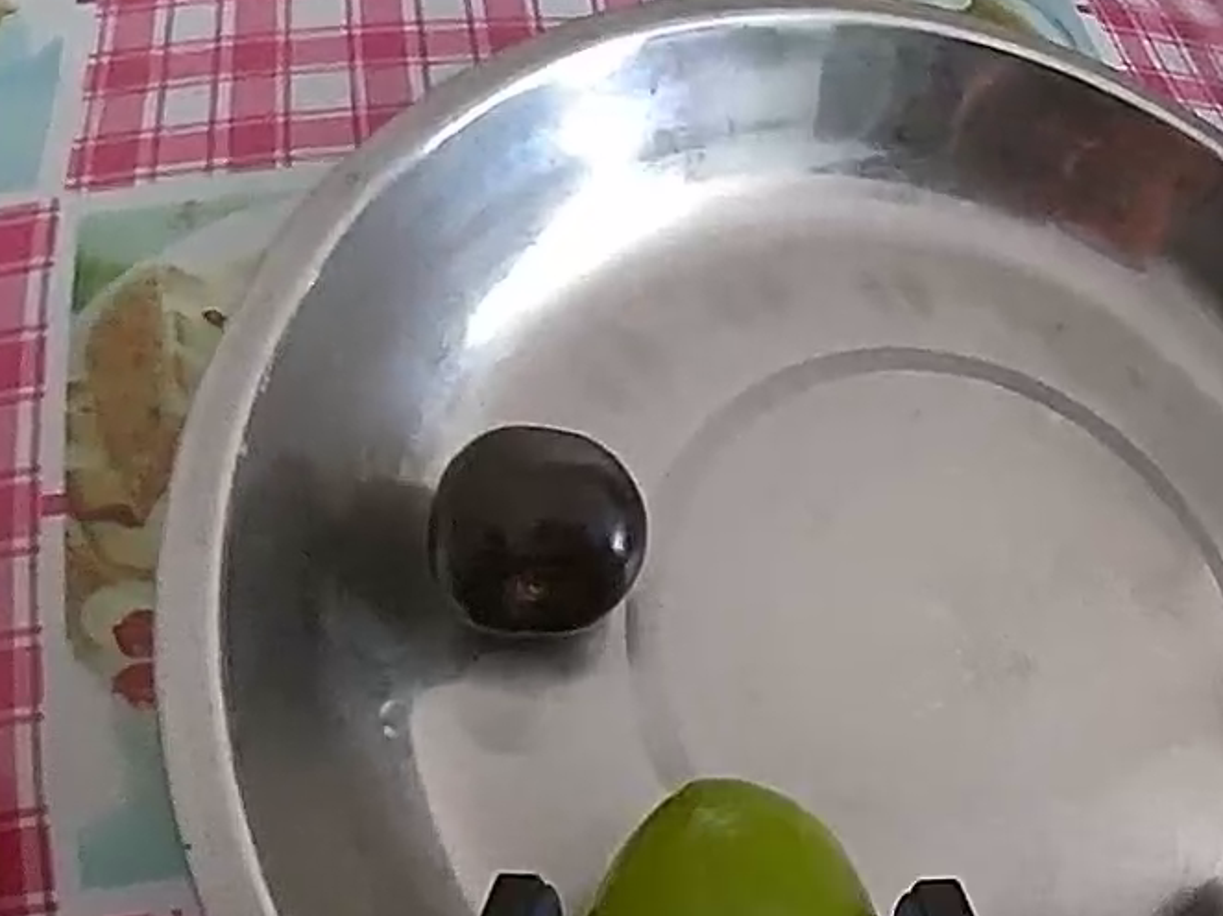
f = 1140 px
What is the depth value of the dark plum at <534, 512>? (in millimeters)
The depth is 141 mm.
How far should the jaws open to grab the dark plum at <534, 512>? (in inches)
That'd be about 1.1 in.
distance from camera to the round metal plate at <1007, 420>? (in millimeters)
That's 195 mm.
